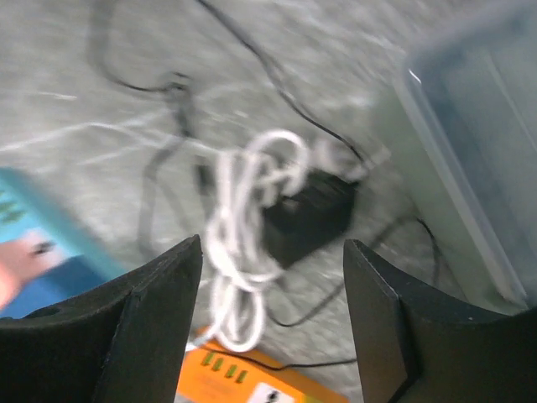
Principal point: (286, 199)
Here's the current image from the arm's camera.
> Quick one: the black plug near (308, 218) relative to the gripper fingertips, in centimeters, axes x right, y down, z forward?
(2.1, -0.5, 11.2)
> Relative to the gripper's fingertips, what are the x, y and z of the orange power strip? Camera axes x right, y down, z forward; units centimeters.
(-4.9, 12.6, 14.5)
